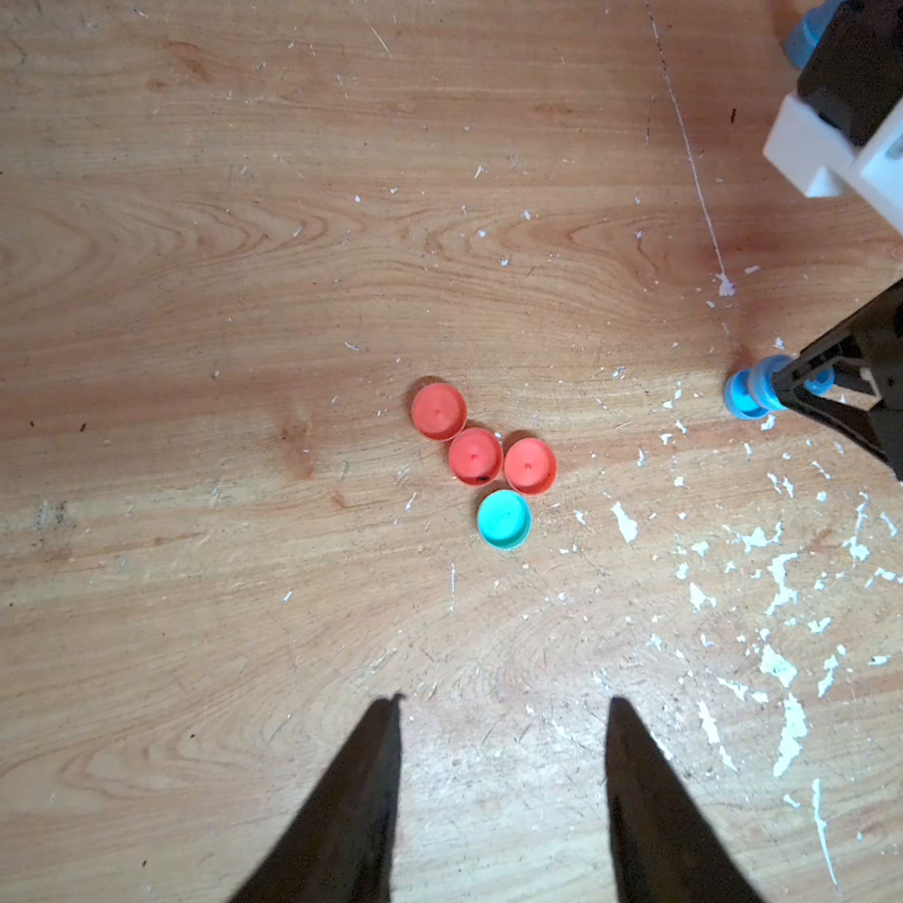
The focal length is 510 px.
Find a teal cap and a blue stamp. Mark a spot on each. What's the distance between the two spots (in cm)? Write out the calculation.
Teal cap: pixel (503, 518), depth: about 24.6 cm
Blue stamp: pixel (753, 392), depth: about 26.5 cm
Offset in the image plane: about 14.4 cm
Depth offset = 26.5 - 24.6 = 1.9 cm
Distance = sqrt(offset in the image plane^2 + depth offset^2) = sqrt(14.4^2 + 1.9^2) = 14.5 cm
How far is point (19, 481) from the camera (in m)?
0.214
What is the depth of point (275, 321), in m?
0.240
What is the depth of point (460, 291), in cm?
25.8
